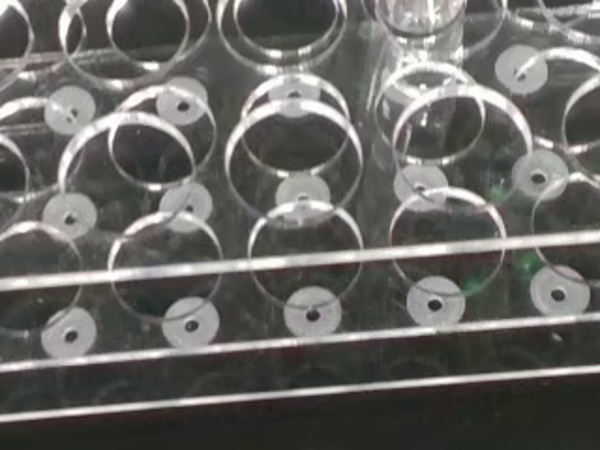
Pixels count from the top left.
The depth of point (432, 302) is 21.5 cm.
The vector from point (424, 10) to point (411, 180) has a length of 2.7 cm.
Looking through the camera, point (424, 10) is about 18.1 cm away.
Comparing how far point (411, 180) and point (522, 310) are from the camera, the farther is point (522, 310).
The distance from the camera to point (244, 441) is 21.6 cm.
